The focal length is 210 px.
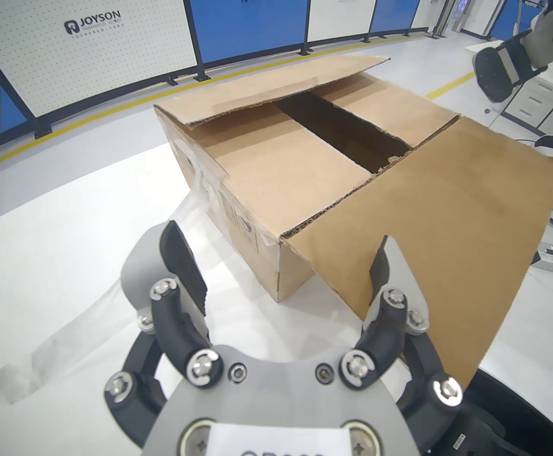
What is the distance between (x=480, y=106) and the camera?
2065 mm

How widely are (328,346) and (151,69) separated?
8.310 feet

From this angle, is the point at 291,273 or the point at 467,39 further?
the point at 467,39

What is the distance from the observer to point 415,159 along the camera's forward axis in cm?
18.8

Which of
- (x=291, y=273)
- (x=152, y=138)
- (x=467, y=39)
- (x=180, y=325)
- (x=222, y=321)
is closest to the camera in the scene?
(x=180, y=325)

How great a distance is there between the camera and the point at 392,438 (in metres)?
0.044

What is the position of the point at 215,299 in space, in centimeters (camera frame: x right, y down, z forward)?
(-8.8, 9.4, 27.1)

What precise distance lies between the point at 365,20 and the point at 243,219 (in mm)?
4242

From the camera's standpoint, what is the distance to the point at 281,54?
250.9cm

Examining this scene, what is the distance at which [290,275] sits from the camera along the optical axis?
0.690 feet

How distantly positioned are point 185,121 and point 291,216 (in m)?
0.125

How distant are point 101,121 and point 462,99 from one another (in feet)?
11.790

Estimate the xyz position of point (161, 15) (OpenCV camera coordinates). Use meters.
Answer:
(-1.003, -1.762, 1.552)

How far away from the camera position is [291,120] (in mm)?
220

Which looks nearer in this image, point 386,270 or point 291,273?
point 386,270

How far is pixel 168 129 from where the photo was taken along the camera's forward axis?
0.758ft

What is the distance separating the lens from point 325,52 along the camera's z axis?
2.657 metres

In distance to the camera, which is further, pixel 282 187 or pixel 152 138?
pixel 152 138

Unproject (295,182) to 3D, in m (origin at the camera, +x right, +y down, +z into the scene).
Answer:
(0.011, -0.037, 0.168)

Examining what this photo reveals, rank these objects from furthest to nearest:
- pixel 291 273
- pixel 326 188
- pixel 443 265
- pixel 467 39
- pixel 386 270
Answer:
pixel 467 39 → pixel 291 273 → pixel 326 188 → pixel 443 265 → pixel 386 270

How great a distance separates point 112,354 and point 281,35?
3164 mm

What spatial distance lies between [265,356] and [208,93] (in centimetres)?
30.9

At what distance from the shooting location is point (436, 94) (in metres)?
2.163
